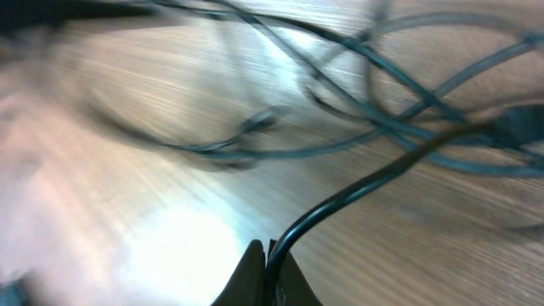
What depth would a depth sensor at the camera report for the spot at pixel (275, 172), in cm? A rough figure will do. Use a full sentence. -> The spot at pixel (275, 172) appears at a camera distance of 14cm.
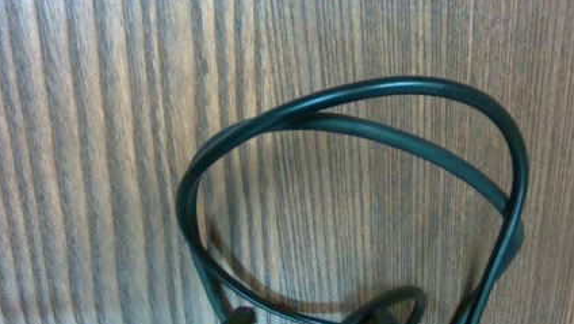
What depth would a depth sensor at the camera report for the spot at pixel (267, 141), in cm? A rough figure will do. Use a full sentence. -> The spot at pixel (267, 141) appears at a camera distance of 14cm.
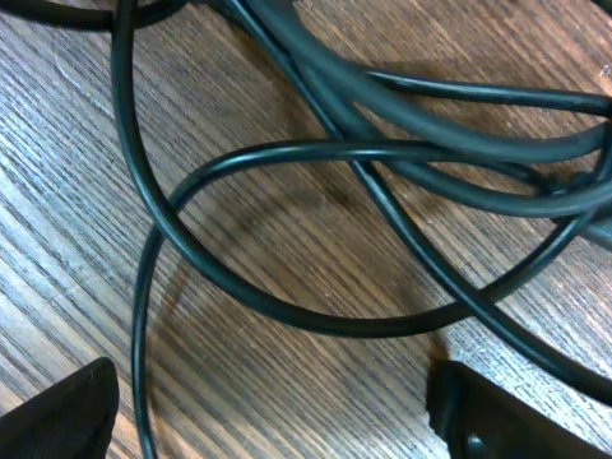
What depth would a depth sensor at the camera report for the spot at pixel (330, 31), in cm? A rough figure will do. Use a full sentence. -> The spot at pixel (330, 31) appears at a camera distance of 9cm.
